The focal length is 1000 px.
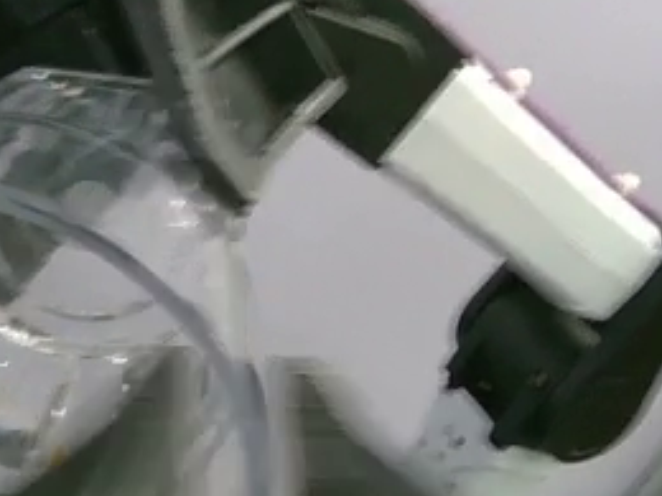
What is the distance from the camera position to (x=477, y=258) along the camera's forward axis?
86.7 cm

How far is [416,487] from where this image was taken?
95 mm

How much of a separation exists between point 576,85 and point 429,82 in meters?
0.491

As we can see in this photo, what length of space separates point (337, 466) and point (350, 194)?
75.5 centimetres

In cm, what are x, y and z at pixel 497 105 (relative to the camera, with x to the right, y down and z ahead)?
(6.5, -5.6, 40.0)

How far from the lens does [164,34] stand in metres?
0.187

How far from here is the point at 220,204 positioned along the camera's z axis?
0.571 feet

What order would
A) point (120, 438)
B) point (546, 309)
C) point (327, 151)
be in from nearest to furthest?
point (120, 438) < point (546, 309) < point (327, 151)

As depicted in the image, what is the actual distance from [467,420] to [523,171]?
0.567 feet

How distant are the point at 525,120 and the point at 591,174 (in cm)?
5.9

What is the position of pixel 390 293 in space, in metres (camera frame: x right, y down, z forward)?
(0.051, 0.040, 0.879)

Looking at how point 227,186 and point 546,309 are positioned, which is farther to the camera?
point 546,309

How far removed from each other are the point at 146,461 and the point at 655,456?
0.902 m

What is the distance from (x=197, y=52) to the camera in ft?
0.649

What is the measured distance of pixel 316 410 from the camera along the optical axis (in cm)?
11.6

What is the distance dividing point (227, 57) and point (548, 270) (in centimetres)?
28.3

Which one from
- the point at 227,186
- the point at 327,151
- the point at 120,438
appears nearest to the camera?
the point at 120,438

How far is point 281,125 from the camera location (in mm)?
218

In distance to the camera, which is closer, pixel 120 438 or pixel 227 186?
pixel 120 438

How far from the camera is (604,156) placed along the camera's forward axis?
33.21 inches

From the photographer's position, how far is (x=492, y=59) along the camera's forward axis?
0.823 meters

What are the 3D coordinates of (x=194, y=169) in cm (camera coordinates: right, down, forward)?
(-2.4, -1.4, 17.2)
